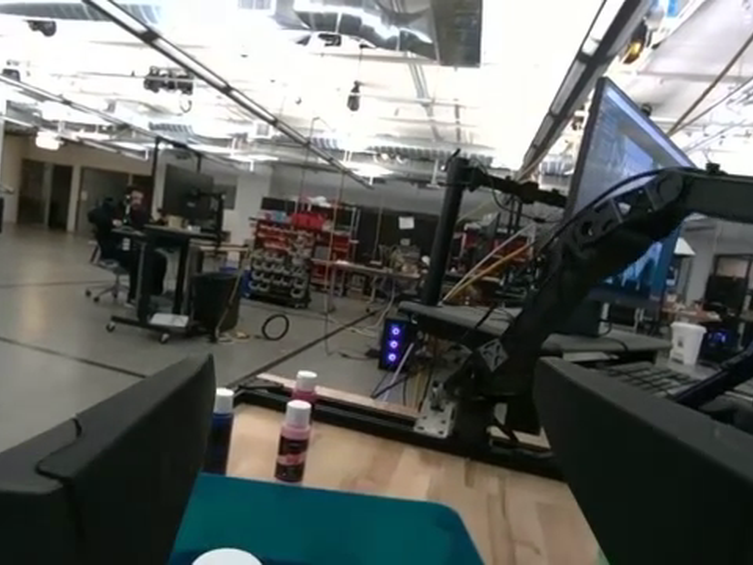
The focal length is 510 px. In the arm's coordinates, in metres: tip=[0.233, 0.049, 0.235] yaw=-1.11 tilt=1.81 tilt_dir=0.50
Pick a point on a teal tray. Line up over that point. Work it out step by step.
Teal tray: at (297, 524)
Going straight down, the gripper lands: below the image
Gap right in the image: about -0.009 m
Gap up in the image: about 0.284 m
Image right, in the arm's axes = (cos(yaw), sin(yaw)) = (cos(-1.11), sin(-1.11)) = (0.445, -0.896)
Image up, in the arm's axes = (-sin(yaw), cos(yaw)) = (0.896, 0.445)
Move = gap right * image right + gap up * image up = -0.009 * (0.445, -0.896) + 0.284 * (0.896, 0.445) = (0.250, 0.134) m
New position = tip + move = (0.233, 0.049) + (0.250, 0.134) = (0.483, 0.183) m
Length of the move = sqrt(0.250^2 + 0.134^2) = 0.284 m
Lined up before moving (within 0.02 m)? 0.284 >= 0.02, so no
